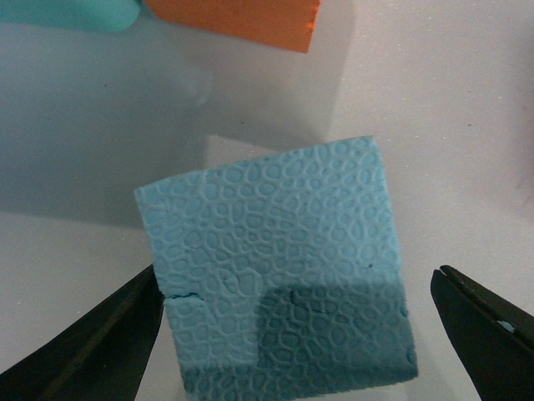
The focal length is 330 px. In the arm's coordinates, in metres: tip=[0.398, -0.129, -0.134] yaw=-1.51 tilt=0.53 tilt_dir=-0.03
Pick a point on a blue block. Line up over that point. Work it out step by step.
Blue block: pixel (271, 268)
Spot straight below the gripper: (295, 275)
Offset right in the image ≈ -0.009 m
Offset up in the image ≈ 0.007 m
Image right, in the arm's axes = (cos(yaw), sin(yaw)) = (cos(-1.51), sin(-1.51)) = (0.061, -0.998)
Image up, in the arm's axes = (-sin(yaw), cos(yaw)) = (0.998, 0.061)
Move = offset right · image right + offset up · image up = -0.009 · (0.061, -0.998) + 0.007 · (0.998, 0.061) = (0.006, 0.009) m
Goal = tip + move = (0.398, -0.129) + (0.006, 0.009) = (0.404, -0.120) m
Distance to move = √(0.006² + 0.009²) = 0.011 m
Lined up before the move (within 0.02 m)? 0.011 < 0.02, so yes
